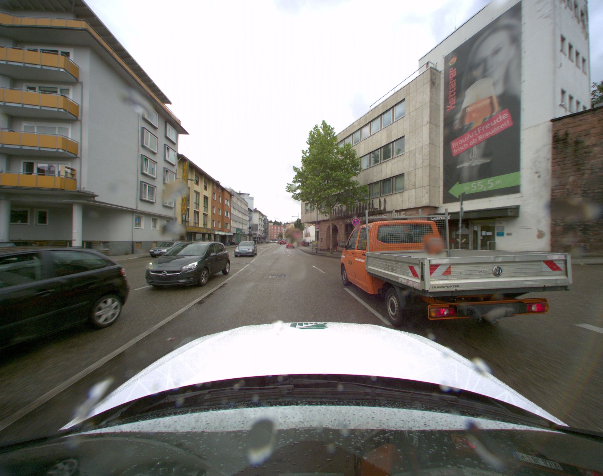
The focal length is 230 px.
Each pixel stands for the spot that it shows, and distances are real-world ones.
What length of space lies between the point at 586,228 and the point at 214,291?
1739 centimetres

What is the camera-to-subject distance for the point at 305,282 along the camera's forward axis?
7678 mm

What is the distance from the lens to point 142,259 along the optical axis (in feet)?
21.2

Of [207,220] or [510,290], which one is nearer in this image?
[510,290]

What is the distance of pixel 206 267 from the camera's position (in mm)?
7666

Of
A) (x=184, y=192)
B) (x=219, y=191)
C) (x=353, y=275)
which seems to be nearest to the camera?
(x=353, y=275)

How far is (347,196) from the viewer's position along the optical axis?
81.3 feet

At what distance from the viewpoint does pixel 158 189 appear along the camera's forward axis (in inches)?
1020

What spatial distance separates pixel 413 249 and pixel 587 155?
1406cm

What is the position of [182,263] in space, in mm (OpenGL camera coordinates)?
(-3772, -801, -6884)

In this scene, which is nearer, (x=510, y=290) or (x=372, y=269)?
(x=510, y=290)

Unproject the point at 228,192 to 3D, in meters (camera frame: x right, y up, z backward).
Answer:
(-18.53, 10.47, -54.35)

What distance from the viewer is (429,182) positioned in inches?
695

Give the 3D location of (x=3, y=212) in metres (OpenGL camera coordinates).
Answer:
(-25.28, 2.03, -18.86)

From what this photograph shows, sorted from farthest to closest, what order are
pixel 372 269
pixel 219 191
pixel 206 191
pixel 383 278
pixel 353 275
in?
pixel 219 191 → pixel 206 191 → pixel 353 275 → pixel 372 269 → pixel 383 278

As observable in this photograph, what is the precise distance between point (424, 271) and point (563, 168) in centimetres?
1566

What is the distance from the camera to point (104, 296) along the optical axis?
396 centimetres

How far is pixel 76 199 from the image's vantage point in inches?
660

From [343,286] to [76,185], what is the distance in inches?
837

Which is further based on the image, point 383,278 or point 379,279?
point 379,279

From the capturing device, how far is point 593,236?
11.1 meters

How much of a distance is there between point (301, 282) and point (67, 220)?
24960mm

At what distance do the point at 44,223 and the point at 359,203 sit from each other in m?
31.8
